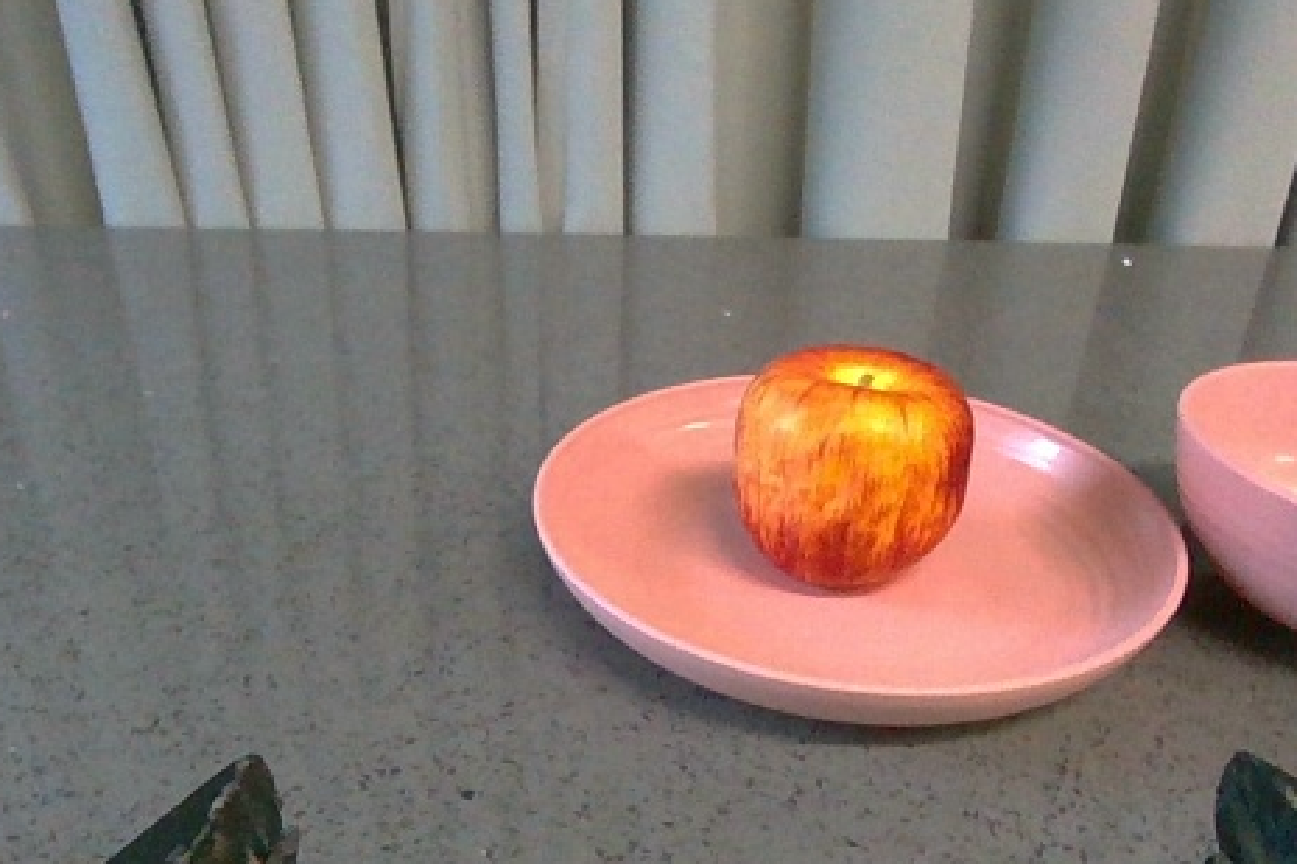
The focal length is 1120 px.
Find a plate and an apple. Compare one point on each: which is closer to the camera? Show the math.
Plate: at (661, 521), depth ~ 36.9 cm
Apple: at (853, 468), depth ~ 30.2 cm
Comparison: 30.2 < 36.9
Answer: apple
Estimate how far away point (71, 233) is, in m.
0.70
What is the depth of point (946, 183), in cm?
70.8
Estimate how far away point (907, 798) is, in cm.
26.6
